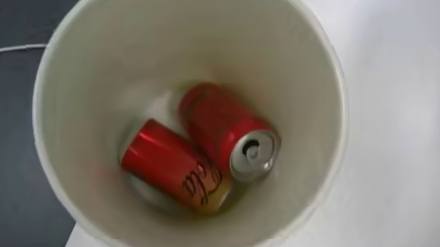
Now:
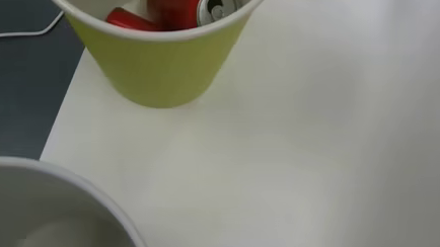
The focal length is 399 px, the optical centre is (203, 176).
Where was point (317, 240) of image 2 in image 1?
out of view
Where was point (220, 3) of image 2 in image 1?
[257, 144]
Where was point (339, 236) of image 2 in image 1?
out of view
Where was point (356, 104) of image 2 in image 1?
[393, 223]
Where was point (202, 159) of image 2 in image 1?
out of view
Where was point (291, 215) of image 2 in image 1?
out of view
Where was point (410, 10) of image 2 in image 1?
out of view
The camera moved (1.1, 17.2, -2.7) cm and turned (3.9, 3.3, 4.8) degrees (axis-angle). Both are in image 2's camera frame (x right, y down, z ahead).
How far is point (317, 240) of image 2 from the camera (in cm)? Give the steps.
Same point in image 1: out of view, so can't triangulate
Depth by eye ≈ 49.8 cm
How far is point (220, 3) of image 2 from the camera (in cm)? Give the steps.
Same point in image 1: (257, 144)
Lens distortion: small
With the camera's turn undone = (257, 144) rotated by (-3.9, -3.3, -4.8) degrees = (232, 168)
Disparity in y = 168 − 3 = 165 px
Pixels from centre = 168 − 176 = -8 px
Depth = (focal length × move down − pixels from centre × move ahead) / disparity = (399 × 17.2 − (-8) × (-2.7)) / 165 = (6862.8 − 21.6) / 165 = 6841.2 / 165 = 41.5 cm
